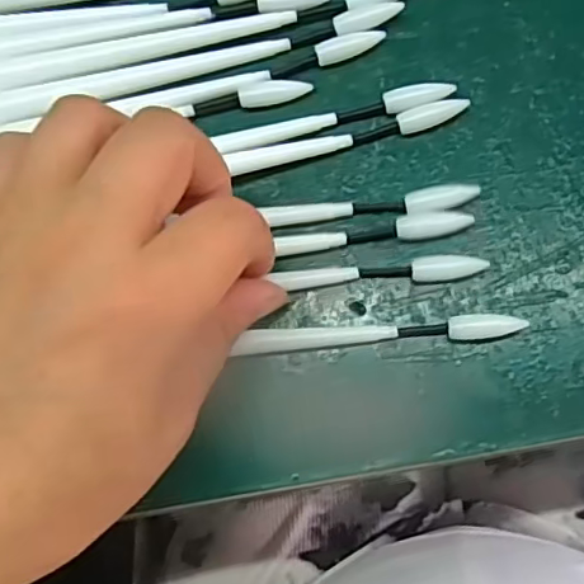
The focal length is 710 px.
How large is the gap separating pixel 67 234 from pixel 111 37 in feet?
0.376

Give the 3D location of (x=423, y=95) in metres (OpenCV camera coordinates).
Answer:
(0.045, -0.067, 0.236)

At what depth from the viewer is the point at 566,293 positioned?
22.3 cm

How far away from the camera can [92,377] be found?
15.9 cm

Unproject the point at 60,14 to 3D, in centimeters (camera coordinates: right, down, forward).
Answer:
(-8.1, -9.8, 25.7)

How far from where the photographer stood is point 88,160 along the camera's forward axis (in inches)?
7.05

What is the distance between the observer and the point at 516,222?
23.0cm

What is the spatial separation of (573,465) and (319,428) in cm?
25.4

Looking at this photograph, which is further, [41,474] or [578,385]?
[578,385]

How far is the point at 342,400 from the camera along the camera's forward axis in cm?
22.4

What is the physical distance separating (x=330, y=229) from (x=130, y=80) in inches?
3.38

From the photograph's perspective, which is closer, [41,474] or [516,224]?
[41,474]

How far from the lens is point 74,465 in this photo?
0.161 meters

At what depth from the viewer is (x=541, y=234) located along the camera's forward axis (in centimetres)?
22.8

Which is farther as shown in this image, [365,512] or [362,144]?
[365,512]

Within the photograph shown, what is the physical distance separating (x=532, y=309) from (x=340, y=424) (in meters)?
0.072

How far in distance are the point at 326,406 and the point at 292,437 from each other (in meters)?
0.014

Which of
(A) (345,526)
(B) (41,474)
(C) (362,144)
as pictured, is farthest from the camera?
(A) (345,526)

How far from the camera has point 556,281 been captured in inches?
8.84

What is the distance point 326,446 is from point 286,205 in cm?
8.0

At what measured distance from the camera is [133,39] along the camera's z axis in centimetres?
25.2

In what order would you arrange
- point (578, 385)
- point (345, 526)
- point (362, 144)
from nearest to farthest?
point (578, 385) → point (362, 144) → point (345, 526)

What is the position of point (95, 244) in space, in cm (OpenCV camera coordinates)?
(-4.4, -1.1, 16.7)
